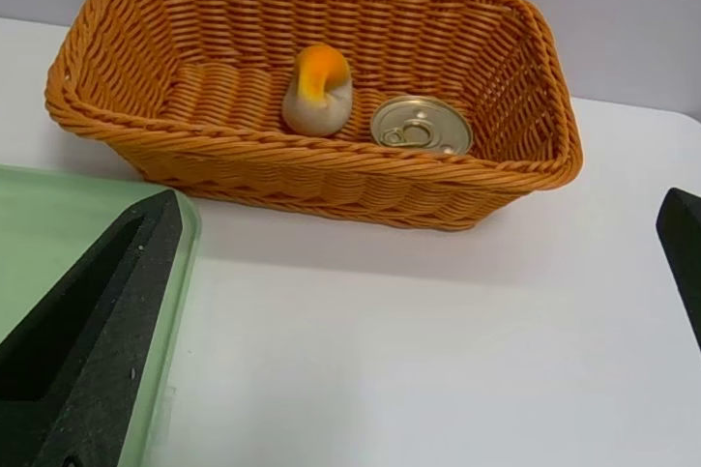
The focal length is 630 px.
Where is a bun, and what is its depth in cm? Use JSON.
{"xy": [316, 89], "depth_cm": 41.2}
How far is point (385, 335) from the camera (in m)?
0.364
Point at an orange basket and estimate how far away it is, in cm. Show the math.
Location: (318, 165)
Opposite edges: (61, 45), (578, 130)
Apparent span = √((578 − 61)² + (130 − 45)²) = 524 px
Physical span ≈ 29.8 cm
Depth = focal length × physical span / apparent span = 630 × 29.8 / 524 = 35.8 cm
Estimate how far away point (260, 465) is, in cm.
30.5
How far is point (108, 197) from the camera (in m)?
0.391
